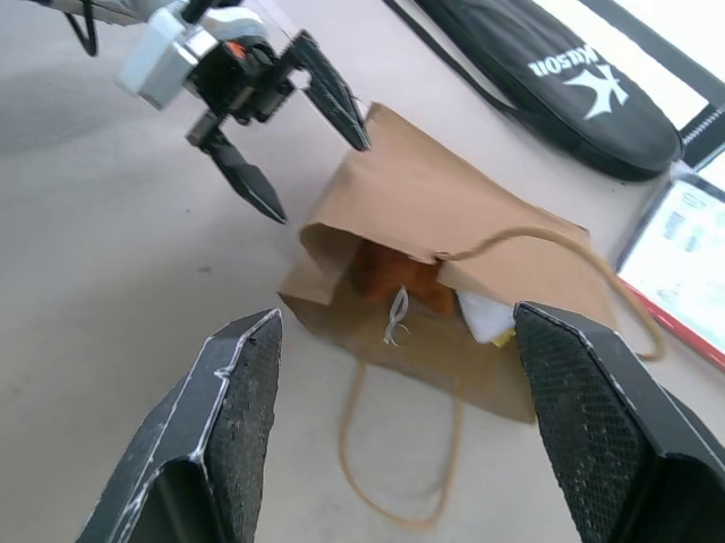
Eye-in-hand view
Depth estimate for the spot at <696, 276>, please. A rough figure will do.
The spot at <696, 276> sits about 17 in away.
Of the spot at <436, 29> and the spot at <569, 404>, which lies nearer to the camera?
The spot at <569, 404>, I think.
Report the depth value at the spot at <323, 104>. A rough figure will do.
It's about 11 in away.
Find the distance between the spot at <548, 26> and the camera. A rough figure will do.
Estimated at 24 in.
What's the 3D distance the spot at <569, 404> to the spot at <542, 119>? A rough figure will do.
Roughly 20 in in a straight line.
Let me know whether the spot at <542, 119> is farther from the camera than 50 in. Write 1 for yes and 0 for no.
0
